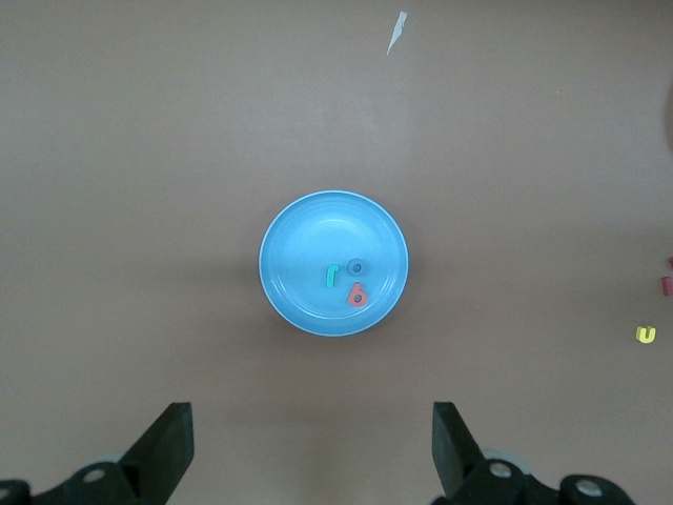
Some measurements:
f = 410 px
tool tip to the blue plate seen at (332, 253) (centimeters) ... 39.9
